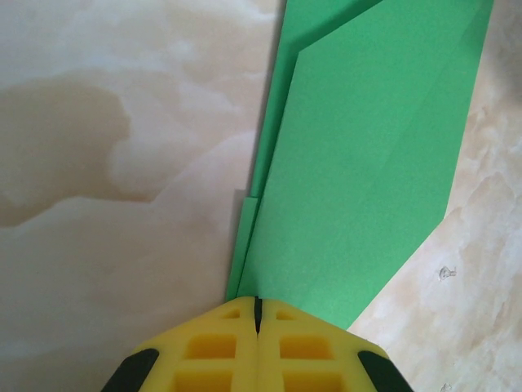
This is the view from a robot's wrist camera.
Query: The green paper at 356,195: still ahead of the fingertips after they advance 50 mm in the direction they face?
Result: nope
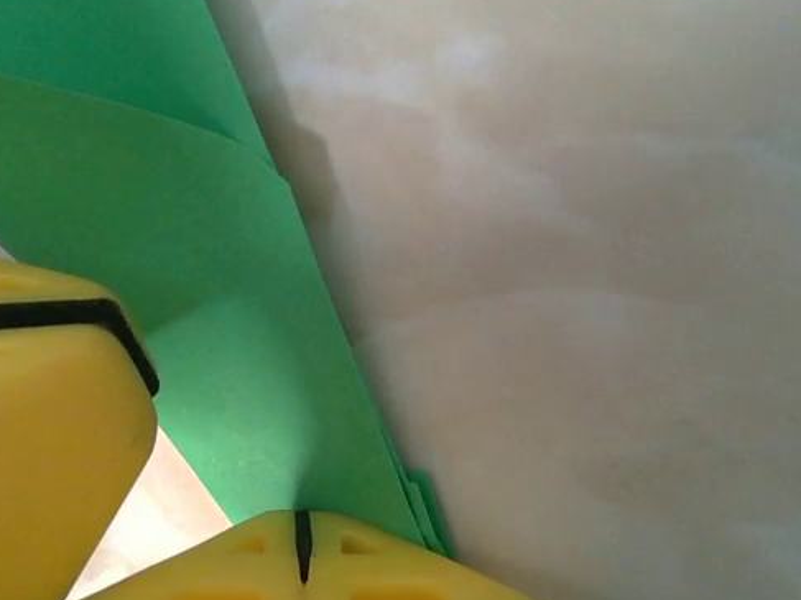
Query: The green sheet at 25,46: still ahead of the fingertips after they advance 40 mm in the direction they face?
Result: nope
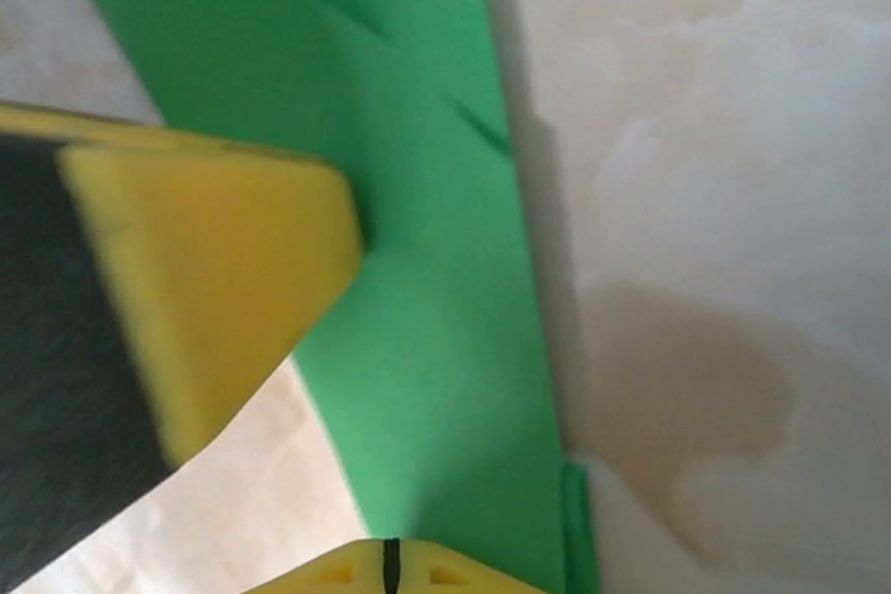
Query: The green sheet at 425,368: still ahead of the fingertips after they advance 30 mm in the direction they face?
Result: nope
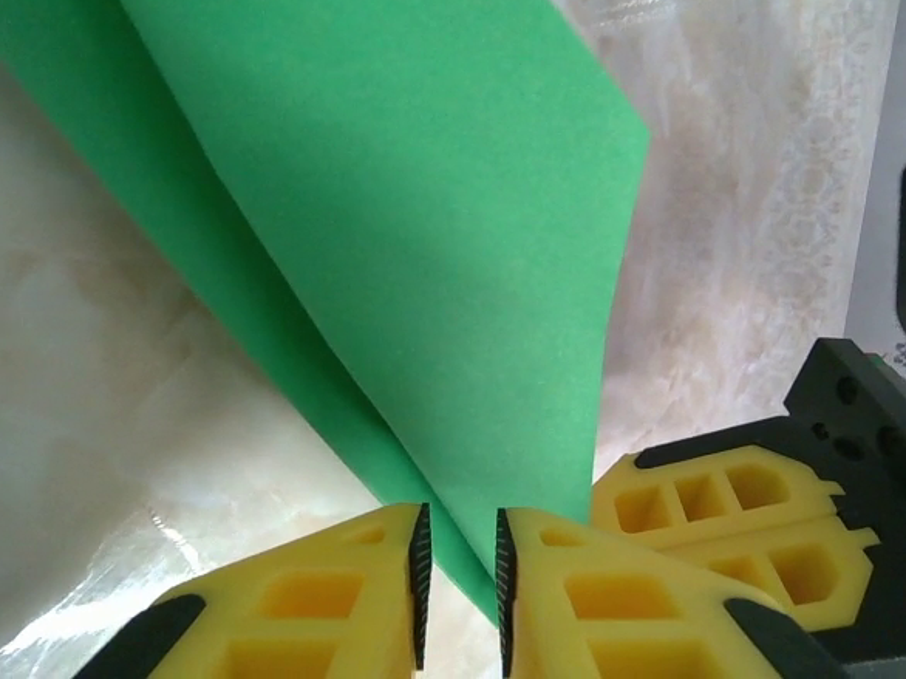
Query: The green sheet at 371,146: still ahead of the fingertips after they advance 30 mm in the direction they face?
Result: nope
